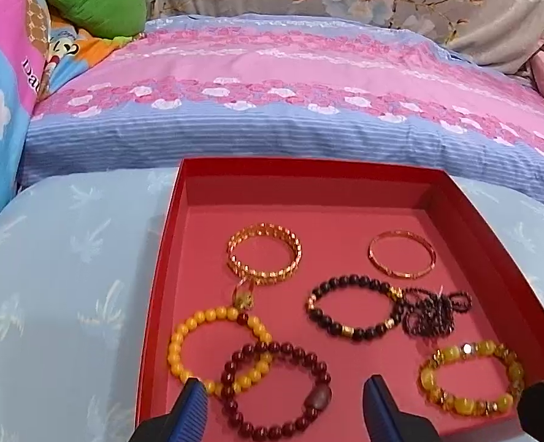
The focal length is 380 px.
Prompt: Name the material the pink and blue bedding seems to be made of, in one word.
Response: Fabric

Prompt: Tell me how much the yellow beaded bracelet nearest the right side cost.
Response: I can't tell what that bracelet cost from the photo.

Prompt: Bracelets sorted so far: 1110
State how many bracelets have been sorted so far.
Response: So far, 1110 bracelets have been sorted.

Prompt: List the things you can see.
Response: I can see a red open box holding several beaded bracelets, gold-coloured bangles and a dark tangled string of beads, with patterned bedding and a green cushion behind it.

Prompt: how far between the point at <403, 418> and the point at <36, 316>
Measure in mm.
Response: I'd say 250 mm.

